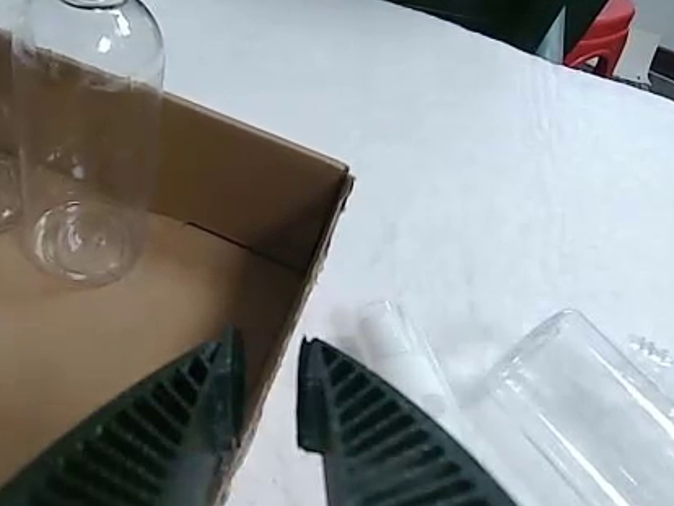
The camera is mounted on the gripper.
Along the camera's viewing axis, the loose bottles at pixel (603, 410) is 27.5 centimeters out.
Measured from the camera, the farther of the spot at pixel (616, 28) and the spot at pixel (484, 223) is the spot at pixel (616, 28).
Looking through the camera, the spot at pixel (432, 213) is about 33.0 centimeters away.
Seen from the camera, the spot at pixel (98, 475) lies at a depth of 9.4 centimeters.
In the real scene, the loose bottles at pixel (603, 410) and the spot at pixel (484, 223) are separated by 9.7 centimeters, point to point.
